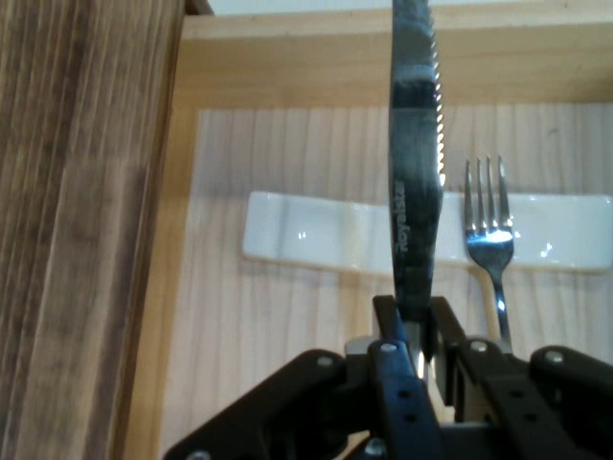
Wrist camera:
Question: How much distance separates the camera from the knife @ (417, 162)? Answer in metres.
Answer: Around 0.158 m

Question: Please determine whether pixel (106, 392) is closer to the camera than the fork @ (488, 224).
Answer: Yes

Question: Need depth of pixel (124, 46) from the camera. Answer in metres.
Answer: Around 0.329 m

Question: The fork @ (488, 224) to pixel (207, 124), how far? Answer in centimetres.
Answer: Around 21.4 cm

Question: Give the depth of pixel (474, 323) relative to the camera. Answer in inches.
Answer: Around 14.3 in

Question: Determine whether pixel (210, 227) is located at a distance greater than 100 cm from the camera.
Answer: No

